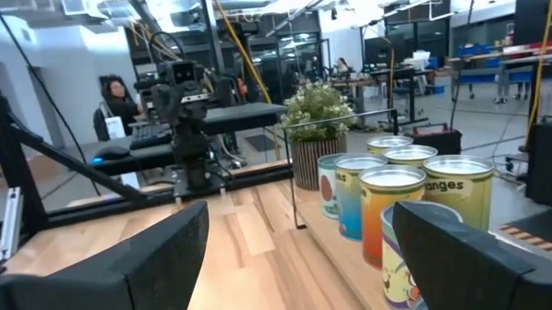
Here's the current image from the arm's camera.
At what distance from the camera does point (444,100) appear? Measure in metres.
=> It's about 4.845m away.
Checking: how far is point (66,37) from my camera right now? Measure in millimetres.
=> Looks like 4346mm.
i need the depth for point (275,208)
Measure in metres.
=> Point (275,208) sits about 0.616m away.
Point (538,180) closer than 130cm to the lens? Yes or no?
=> No
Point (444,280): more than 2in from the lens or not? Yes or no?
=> Yes
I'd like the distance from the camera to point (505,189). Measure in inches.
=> It's 91.8in away.
